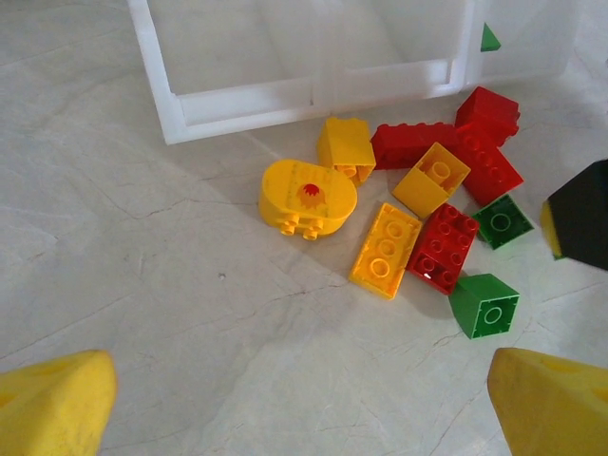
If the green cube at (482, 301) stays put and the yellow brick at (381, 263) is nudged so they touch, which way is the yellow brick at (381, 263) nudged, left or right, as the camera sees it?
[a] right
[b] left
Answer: a
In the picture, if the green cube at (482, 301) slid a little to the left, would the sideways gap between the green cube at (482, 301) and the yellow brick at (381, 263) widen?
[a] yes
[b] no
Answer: b
